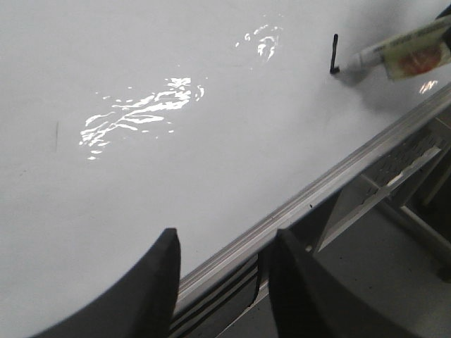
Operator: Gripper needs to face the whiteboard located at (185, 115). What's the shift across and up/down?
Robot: Adjust 1.0 inches to the left and 0.6 inches up.
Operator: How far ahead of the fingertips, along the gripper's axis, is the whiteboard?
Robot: That'd be 5.1 inches.
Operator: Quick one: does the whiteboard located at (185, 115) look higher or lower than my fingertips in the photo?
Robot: In the photo, the whiteboard located at (185, 115) appears higher than the fingertips.
